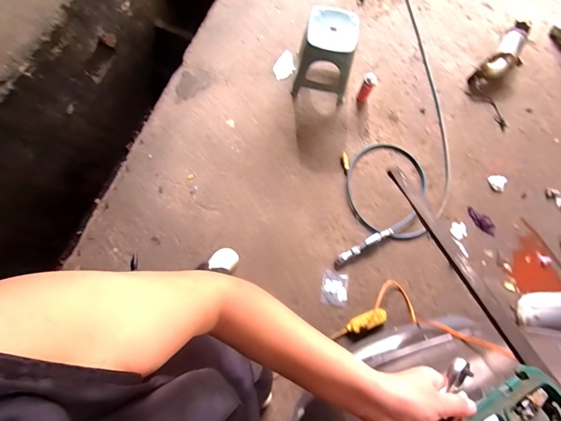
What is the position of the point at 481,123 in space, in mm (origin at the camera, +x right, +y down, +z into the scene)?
(1114, -482, 1670)

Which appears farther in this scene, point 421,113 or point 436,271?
point 421,113

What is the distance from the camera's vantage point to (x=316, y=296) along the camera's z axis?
1433mm

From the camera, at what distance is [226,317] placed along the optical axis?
349mm

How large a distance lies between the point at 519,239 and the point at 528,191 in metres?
0.27

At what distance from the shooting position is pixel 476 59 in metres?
1.76

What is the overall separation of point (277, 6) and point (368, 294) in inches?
66.05

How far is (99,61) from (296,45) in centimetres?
149.2

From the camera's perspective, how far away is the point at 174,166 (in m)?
1.56

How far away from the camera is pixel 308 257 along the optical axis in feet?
4.88

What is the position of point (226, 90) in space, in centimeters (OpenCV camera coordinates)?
(-30.2, -66.7, 167.1)

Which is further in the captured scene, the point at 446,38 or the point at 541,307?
the point at 446,38

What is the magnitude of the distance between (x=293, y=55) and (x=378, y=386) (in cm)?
183.5

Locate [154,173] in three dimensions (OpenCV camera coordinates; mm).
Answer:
(-649, -192, 1545)

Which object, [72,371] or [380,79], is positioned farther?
[380,79]

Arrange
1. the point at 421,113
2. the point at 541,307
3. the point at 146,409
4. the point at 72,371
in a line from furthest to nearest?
the point at 421,113 → the point at 541,307 → the point at 146,409 → the point at 72,371

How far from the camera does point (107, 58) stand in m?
2.23

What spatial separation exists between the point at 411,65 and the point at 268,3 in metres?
0.90

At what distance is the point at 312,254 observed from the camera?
4.876 ft

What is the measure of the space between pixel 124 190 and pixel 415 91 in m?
1.67

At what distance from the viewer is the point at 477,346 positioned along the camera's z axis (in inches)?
30.19

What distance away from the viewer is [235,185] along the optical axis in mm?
1548

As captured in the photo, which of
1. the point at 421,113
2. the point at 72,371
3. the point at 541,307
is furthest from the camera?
the point at 421,113
